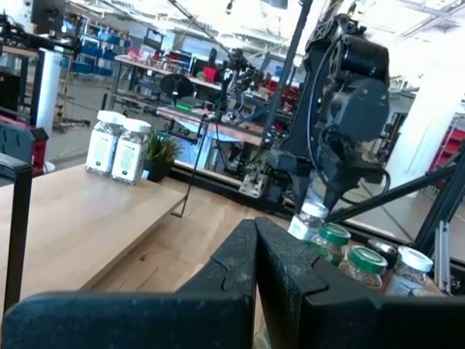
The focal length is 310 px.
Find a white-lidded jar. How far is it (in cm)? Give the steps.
Location: (413, 266)
Edges: (393, 269), (426, 280)
Size in the image = √((426 - 393)² + (280 - 269)²) = 35 px
Real size ≈ 4.5 cm
Depth = focal length × real size / size in the image = 310 × 4.5 / 35 = 39.9 cm
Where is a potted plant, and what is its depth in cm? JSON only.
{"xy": [164, 148], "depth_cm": 70.6}
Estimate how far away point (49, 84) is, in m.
2.771
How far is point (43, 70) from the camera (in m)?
2.724
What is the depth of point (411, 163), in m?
3.769
